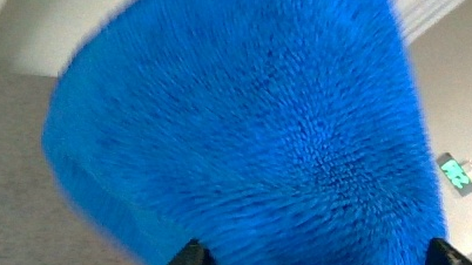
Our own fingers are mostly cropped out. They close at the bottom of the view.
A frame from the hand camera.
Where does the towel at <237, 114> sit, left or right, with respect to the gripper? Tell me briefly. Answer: Left, that's it.
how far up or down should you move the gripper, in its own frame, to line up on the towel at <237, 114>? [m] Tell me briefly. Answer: Move the gripper 0.022m up.
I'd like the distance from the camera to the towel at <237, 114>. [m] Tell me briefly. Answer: The camera is 0.113m from the towel at <237, 114>.
